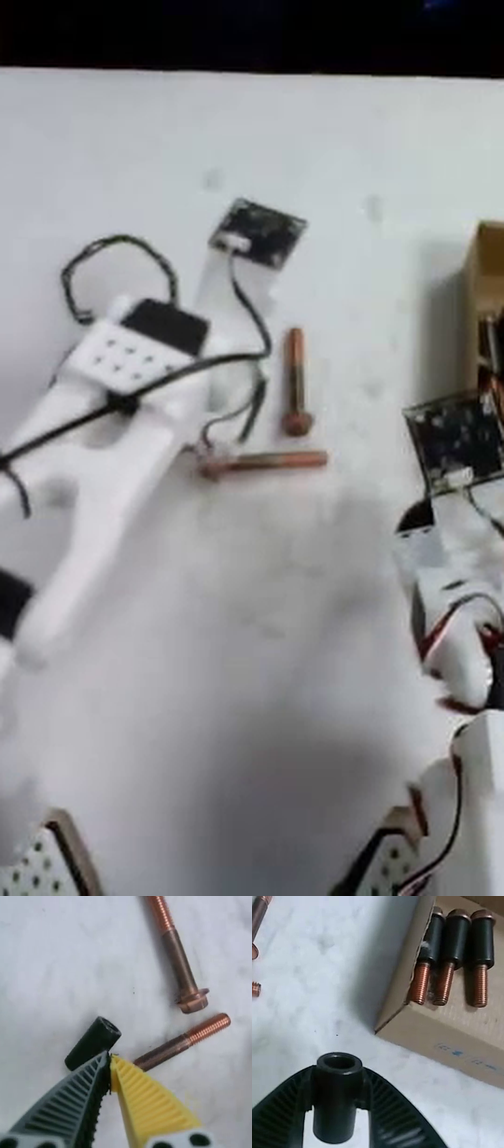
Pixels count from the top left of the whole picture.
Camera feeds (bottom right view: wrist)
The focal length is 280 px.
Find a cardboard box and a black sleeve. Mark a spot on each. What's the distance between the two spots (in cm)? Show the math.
Cardboard box: pixel (448, 1041), depth ~ 15.4 cm
Black sleeve: pixel (336, 1104), depth ~ 12.1 cm
Gap in the image plane ~ 6.5 cm
Depth gap = 15.4 - 12.1 = 3.3 cm
Distance = sqrt(gap in the image plane**2 + depth gap**2) = sqrt(6.5**2 + 3.3**2) = 7.3 cm
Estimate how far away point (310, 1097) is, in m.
0.122
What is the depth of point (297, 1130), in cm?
9.8
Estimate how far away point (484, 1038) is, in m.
0.141
